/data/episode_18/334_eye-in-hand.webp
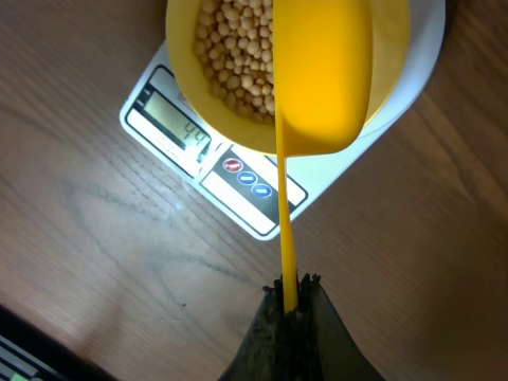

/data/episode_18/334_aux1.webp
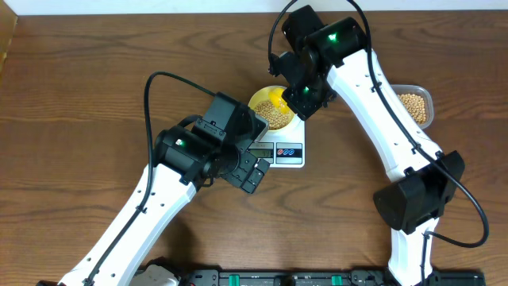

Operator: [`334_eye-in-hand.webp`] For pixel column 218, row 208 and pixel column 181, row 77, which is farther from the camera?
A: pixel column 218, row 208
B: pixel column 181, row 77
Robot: A
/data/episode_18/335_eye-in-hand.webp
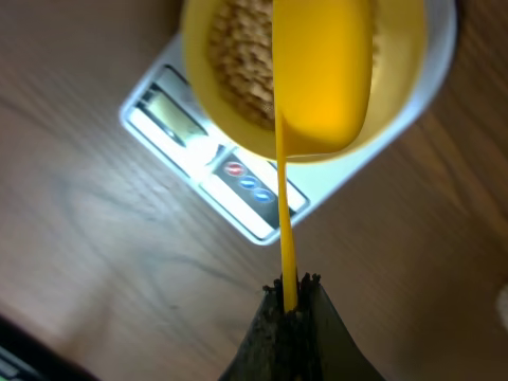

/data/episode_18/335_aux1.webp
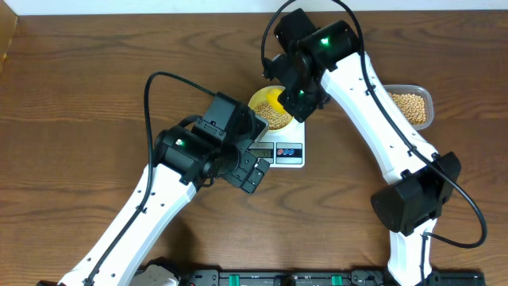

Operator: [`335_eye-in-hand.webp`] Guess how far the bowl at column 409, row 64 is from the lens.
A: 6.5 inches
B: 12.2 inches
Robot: A
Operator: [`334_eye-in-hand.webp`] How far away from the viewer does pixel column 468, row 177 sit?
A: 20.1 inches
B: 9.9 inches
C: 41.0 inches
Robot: B
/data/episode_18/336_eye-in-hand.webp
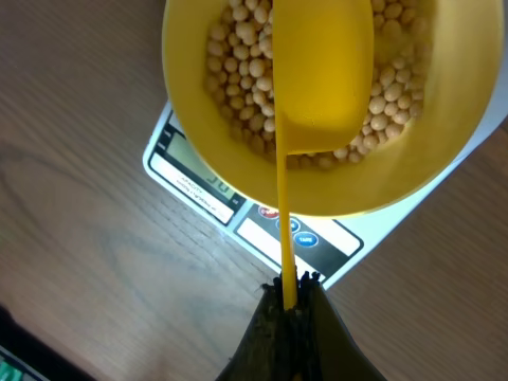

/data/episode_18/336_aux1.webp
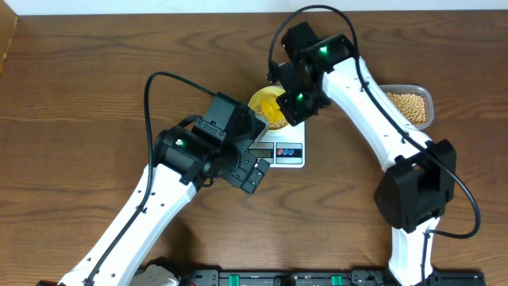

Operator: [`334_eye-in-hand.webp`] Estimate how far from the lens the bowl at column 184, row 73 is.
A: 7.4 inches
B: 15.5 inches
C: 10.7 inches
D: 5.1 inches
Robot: A
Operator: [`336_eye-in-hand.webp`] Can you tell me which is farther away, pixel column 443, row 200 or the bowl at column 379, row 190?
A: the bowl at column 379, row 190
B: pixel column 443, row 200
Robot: B
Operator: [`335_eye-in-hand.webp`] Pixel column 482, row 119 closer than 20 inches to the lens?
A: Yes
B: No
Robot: A
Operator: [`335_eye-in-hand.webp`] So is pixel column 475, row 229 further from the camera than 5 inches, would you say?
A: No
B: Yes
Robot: B
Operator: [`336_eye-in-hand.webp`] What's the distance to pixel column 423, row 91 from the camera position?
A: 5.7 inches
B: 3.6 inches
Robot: A
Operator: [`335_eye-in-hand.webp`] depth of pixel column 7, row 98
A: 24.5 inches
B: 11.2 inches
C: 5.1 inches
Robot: B
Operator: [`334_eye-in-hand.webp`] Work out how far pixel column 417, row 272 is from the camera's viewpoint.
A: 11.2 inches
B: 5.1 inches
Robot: A
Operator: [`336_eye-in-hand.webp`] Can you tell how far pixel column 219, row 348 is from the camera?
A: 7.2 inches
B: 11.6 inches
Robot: B
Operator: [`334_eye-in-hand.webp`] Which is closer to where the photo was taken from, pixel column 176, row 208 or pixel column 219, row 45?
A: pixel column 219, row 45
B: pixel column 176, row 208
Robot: A
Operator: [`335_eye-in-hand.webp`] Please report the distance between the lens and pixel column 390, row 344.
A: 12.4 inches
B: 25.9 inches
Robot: A
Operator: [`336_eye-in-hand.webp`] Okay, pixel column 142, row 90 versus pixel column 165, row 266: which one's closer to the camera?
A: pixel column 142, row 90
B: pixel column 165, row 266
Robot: A
